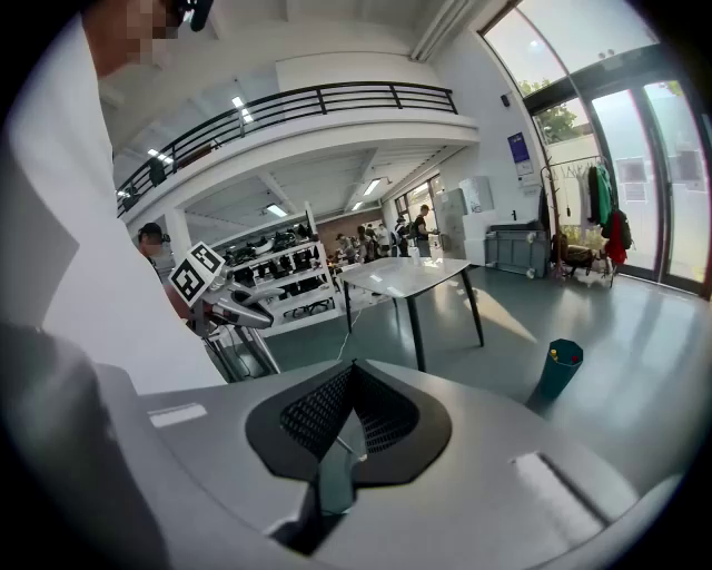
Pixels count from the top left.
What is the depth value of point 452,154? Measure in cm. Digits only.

260.5

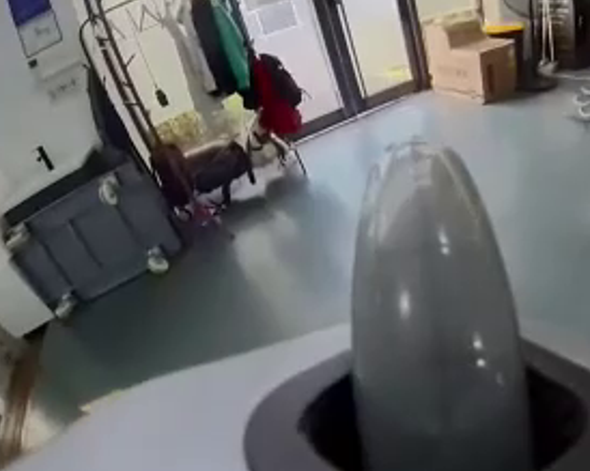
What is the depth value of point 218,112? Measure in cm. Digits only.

216.4

